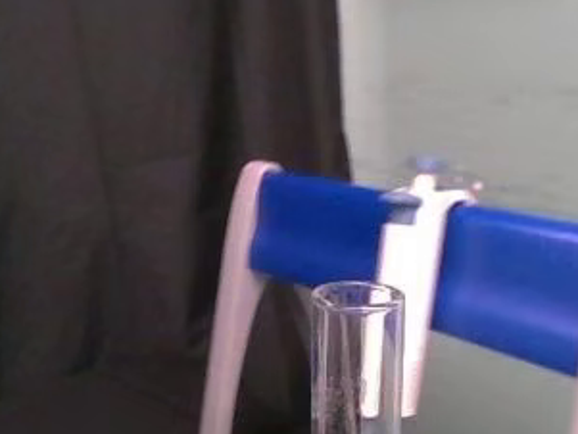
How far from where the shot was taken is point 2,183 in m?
0.760

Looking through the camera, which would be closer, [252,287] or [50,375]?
[252,287]

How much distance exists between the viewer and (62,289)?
81.7 centimetres

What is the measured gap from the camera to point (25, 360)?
81.1cm

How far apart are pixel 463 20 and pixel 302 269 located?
46.1 cm

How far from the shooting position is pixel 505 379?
913mm

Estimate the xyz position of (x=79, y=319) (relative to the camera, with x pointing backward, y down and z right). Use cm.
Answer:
(-83.6, 11.4, -23.2)

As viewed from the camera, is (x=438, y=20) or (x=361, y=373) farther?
(x=438, y=20)

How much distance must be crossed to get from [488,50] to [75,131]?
44.6cm

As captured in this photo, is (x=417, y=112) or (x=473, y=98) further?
(x=417, y=112)

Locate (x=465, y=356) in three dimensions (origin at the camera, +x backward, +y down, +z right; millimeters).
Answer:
(-951, 177, 224)

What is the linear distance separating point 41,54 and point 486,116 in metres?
0.472

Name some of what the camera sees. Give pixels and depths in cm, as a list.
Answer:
- tube (354, 411): 13.8 cm

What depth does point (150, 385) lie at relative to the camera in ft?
2.643

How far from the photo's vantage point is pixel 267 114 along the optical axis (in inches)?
34.95

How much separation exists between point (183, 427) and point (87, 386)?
5.75 inches

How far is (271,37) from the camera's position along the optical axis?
870 mm

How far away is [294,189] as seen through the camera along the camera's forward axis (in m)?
0.498
